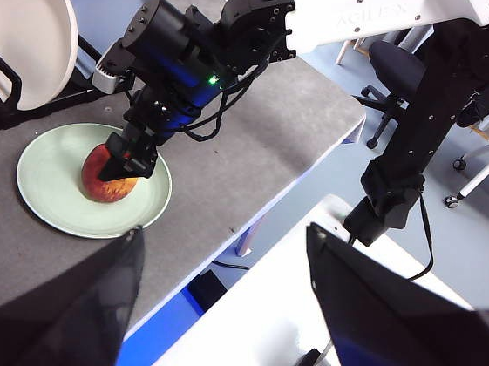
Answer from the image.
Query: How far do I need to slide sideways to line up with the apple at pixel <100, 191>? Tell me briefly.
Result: It comes to 6.4 inches left.
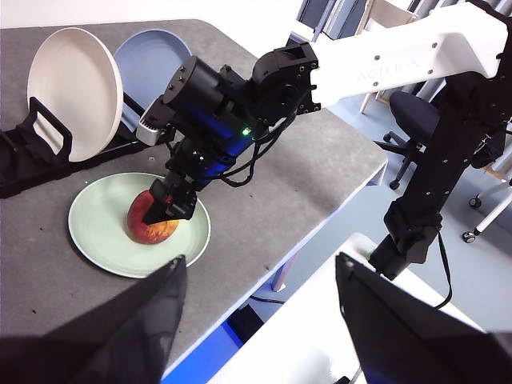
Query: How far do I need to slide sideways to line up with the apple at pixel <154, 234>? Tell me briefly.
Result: It comes to 6.1 inches left.
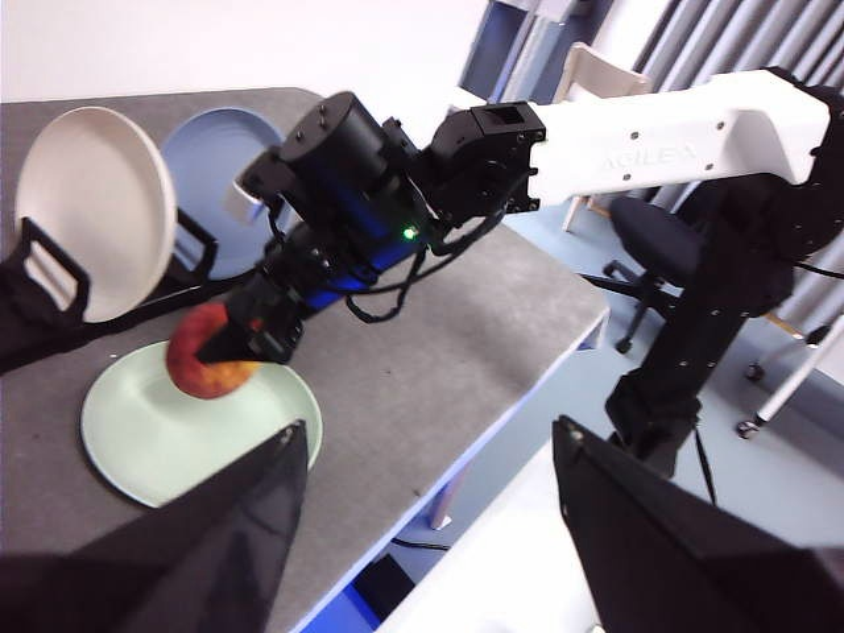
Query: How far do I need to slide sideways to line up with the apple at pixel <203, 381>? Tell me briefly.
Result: It comes to 7.4 inches left.
